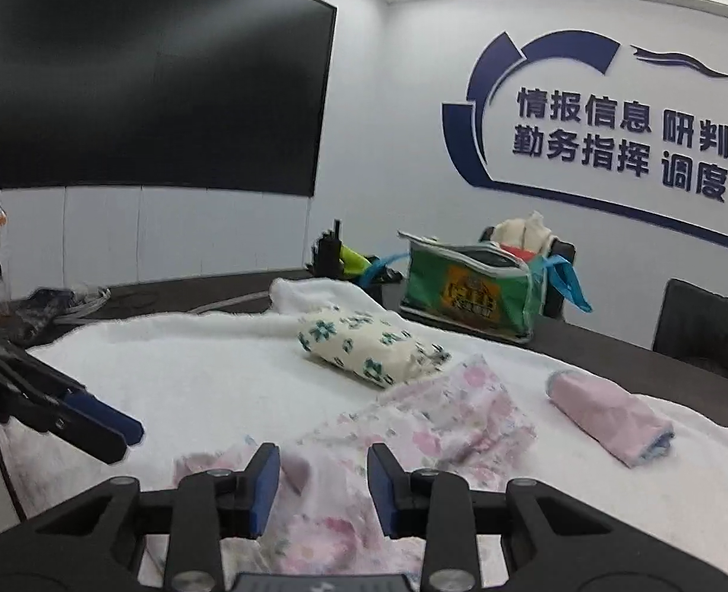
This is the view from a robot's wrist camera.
### Could you estimate how far pixel x=424, y=485 is from the camera? No need to be exact.
~0.1 m

### Okay, pixel x=397, y=17 versus pixel x=488, y=521: which one's closer to the camera?
pixel x=488, y=521

### closest to cam between pixel x=419, y=524 and pixel x=485, y=28?
pixel x=419, y=524

